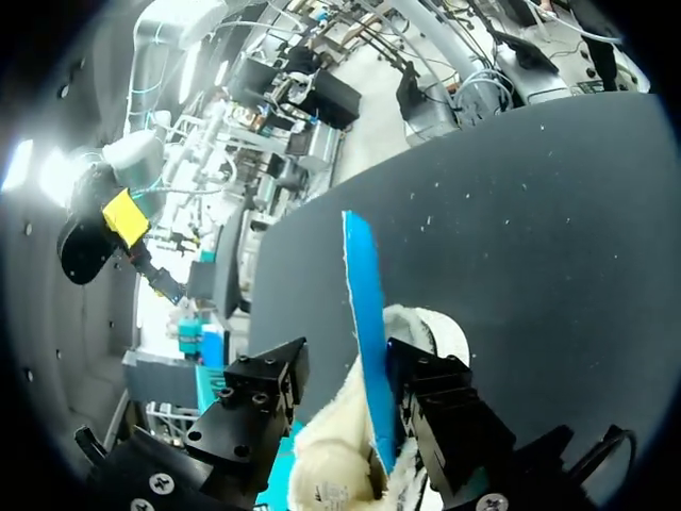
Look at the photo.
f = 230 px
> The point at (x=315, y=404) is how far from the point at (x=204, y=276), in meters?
My estimate is 2.0 m.
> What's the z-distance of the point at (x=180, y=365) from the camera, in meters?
Around 1.1 m.
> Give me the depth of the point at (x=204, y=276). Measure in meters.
I'd say 1.8 m.
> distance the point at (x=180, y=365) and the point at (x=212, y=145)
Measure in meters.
I'd say 1.7 m.
